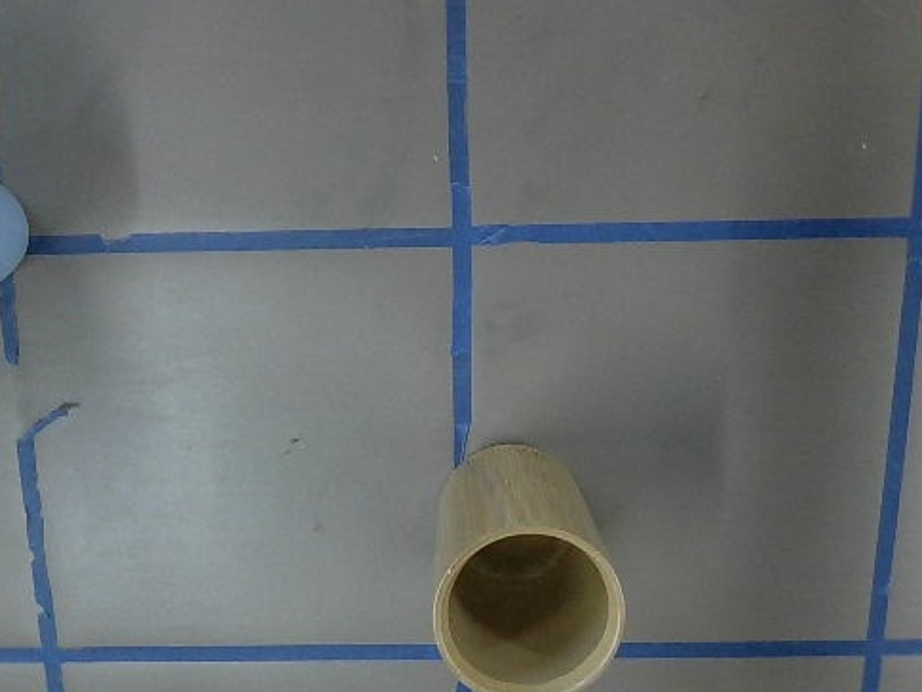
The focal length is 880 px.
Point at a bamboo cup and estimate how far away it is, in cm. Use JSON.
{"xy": [529, 601], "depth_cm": 45.8}
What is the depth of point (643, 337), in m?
0.470
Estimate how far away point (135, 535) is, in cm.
50.3
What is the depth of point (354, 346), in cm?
47.4
